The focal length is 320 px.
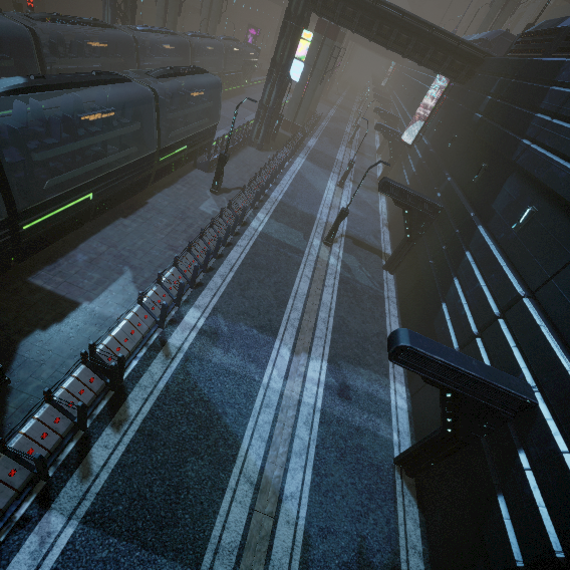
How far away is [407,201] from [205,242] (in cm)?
1095

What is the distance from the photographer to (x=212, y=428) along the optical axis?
9.35 metres

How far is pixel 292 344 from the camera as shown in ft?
42.3

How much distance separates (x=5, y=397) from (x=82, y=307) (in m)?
3.36

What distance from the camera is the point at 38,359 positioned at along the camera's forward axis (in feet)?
29.3

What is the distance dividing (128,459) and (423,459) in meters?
8.50

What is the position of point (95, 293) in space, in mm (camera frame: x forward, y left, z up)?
(11206, 6674, -299)

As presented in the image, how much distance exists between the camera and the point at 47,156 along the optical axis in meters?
10.1

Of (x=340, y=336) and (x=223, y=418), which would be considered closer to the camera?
(x=223, y=418)

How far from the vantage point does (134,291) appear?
11.9 metres

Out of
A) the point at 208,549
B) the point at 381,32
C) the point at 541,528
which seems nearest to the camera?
the point at 541,528

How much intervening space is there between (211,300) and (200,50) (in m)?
29.9

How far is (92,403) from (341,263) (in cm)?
1413

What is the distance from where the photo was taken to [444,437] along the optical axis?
9319mm

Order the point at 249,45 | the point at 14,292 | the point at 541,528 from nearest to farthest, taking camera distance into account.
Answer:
the point at 541,528, the point at 14,292, the point at 249,45

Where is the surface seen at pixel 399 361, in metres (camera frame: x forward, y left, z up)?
(7.75, -2.74, -1.84)

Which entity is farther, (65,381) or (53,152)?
(53,152)

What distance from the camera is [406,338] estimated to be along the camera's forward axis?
24.8ft

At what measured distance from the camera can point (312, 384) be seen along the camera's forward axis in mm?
11793

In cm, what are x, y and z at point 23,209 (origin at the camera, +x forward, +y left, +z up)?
(982, 813, 235)

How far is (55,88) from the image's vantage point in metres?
10.3

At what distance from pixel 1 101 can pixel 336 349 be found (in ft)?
61.9
